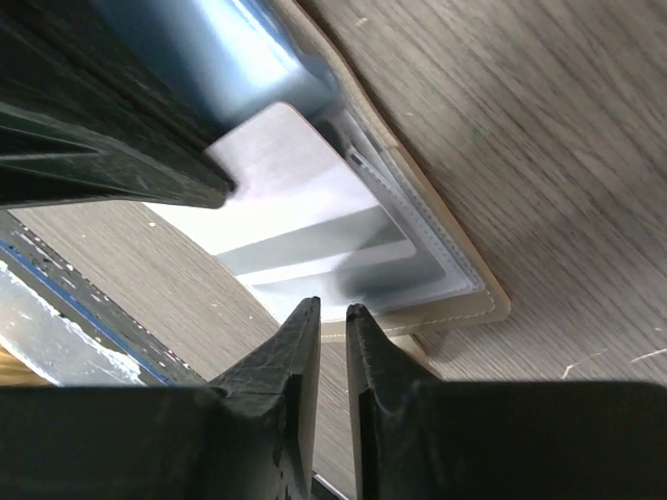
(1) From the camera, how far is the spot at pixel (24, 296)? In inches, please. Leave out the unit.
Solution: 16.0
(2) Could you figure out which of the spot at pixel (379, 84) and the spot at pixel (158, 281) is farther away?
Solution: spot at pixel (158, 281)
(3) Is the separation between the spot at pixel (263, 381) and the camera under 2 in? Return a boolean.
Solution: false
